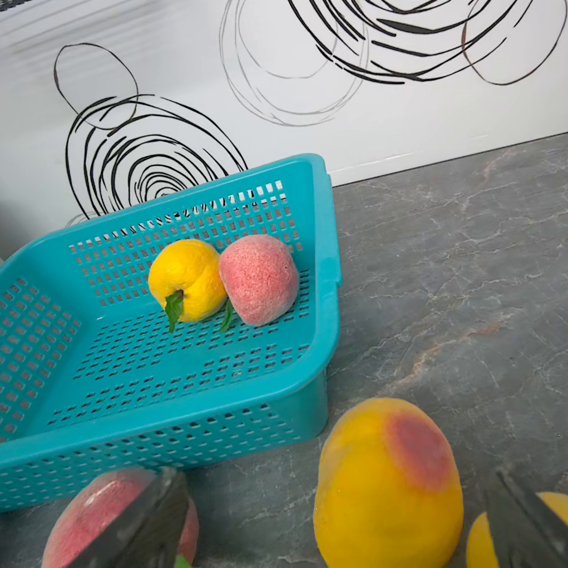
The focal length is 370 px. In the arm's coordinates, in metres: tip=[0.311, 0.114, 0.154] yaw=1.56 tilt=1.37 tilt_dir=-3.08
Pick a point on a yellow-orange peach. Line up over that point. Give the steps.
Yellow-orange peach: pixel (386, 483)
Spot straight below the gripper: (417, 555)
Offset right in the image ~ -0.007 m
Offset up in the image ~ 0.022 m
Image right, in the arm's axes = (cos(yaw), sin(yaw)) = (cos(1.56), sin(1.56)) = (0.011, 1.000)
Image up, in the arm's axes = (-sin(yaw), cos(yaw)) = (-1.000, 0.011)
Move = offset right * image right + offset up * image up = -0.007 * (0.011, 1.000) + 0.022 * (-1.000, 0.011) = (-0.022, -0.007) m
Goal = tip + move = (0.311, 0.114) + (-0.022, -0.007) = (0.289, 0.107) m
Length of the move = sqrt((-0.022)**2 + (-0.007)**2) = 0.023 m
Lined up before moving (within 0.02 m)? 0.023 >= 0.02, so no
